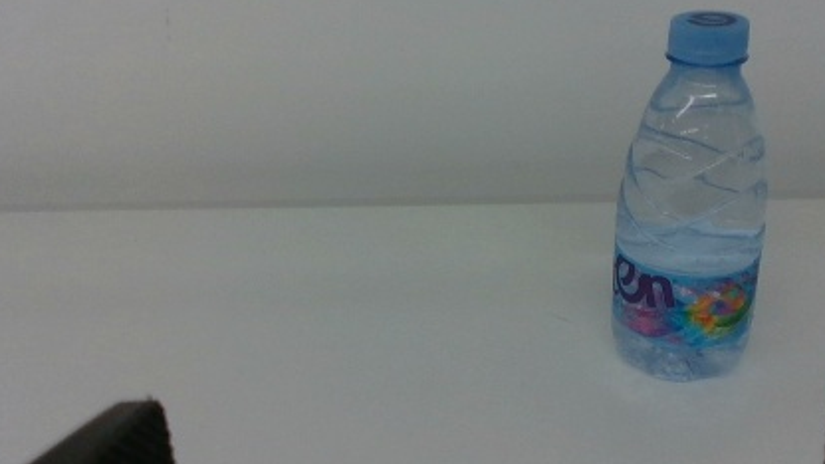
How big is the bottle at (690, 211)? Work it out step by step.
Real size ≈ 16.2 cm
Edge pixels: (677, 380), (707, 12)
Size in pixels = √((707 - 677)² + (380 - 12)²) = 369 px
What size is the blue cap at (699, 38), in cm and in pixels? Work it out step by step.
Real size ≈ 3.1 cm
Edge pixels: (669, 38), (748, 38)
Size in pixels = 748 - 669 = 79 px
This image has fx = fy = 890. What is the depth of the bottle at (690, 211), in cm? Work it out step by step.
Depth = focal length × real size / size in pixels = 890 × 16.2 / 369 = 39.1 cm
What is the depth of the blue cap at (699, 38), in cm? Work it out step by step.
Depth = focal length × real size / size in pixels = 890 × 3.1 / 79 = 34.9 cm
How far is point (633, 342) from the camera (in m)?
0.41
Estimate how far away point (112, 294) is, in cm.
51.4
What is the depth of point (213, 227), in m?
0.59
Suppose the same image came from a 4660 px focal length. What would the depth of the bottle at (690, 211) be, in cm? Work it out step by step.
Depth = focal length × real size / size in pixels = 4660 × 16.2 / 369 = 204.6 cm
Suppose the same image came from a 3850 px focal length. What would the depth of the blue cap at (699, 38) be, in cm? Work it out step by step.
Depth = focal length × real size / size in pixels = 3850 × 3.1 / 79 = 151.1 cm
